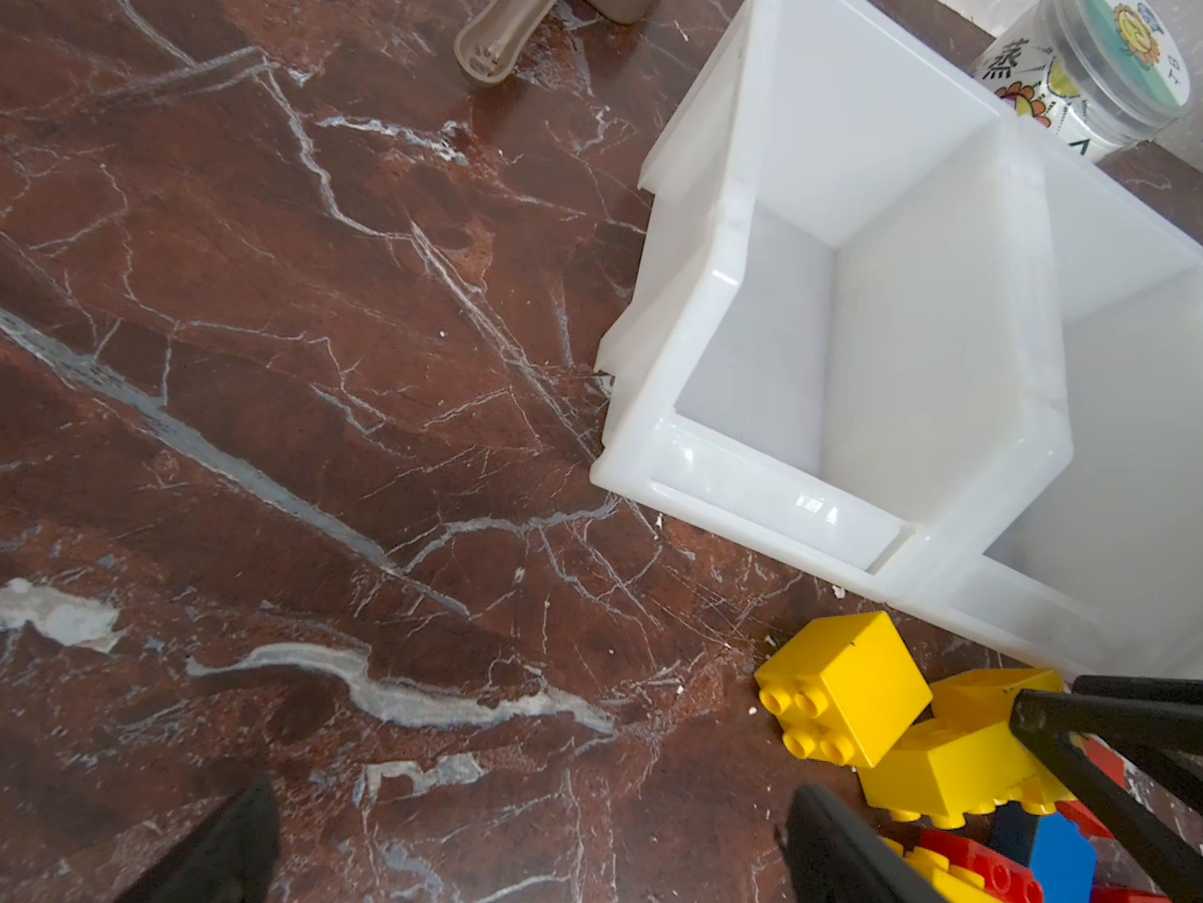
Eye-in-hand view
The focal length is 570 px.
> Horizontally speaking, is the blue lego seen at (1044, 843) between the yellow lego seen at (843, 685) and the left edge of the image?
no
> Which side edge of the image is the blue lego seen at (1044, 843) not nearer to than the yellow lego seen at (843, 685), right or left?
left
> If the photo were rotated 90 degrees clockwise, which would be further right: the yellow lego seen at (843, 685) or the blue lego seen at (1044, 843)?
the yellow lego
